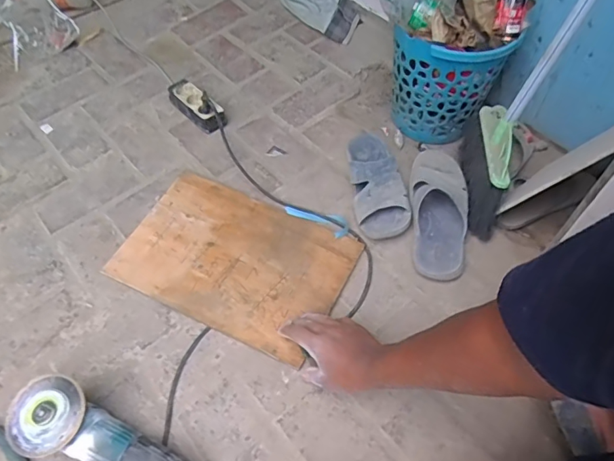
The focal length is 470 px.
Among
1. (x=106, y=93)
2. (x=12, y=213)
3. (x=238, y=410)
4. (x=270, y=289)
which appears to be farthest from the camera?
(x=106, y=93)

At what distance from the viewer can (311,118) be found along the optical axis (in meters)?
1.067

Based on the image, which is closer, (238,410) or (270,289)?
(238,410)

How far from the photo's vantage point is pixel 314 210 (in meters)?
0.923

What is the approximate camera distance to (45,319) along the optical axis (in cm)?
82.6

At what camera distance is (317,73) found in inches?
45.62

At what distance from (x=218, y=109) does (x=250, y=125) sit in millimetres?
77

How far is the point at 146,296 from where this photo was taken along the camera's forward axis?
0.823 metres

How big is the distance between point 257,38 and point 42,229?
27.60 inches

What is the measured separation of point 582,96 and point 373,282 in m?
0.568

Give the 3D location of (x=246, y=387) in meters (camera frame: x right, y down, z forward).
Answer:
(-0.095, 0.245, 0.741)

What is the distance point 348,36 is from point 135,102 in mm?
551

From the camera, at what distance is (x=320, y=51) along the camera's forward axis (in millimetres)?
1189

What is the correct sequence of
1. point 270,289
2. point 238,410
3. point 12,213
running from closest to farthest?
point 238,410 → point 270,289 → point 12,213

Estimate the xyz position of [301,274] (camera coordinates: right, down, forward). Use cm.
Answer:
(-1.0, 7.8, 83.5)

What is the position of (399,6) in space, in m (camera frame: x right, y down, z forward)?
(0.170, -0.412, 0.873)

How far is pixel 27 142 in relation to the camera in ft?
3.478

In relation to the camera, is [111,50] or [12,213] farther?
[111,50]

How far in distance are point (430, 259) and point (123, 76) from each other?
2.819ft

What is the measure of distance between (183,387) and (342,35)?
0.918 metres

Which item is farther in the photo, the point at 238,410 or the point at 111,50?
the point at 111,50

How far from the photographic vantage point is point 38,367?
30.45 inches

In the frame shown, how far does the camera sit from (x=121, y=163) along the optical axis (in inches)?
40.66
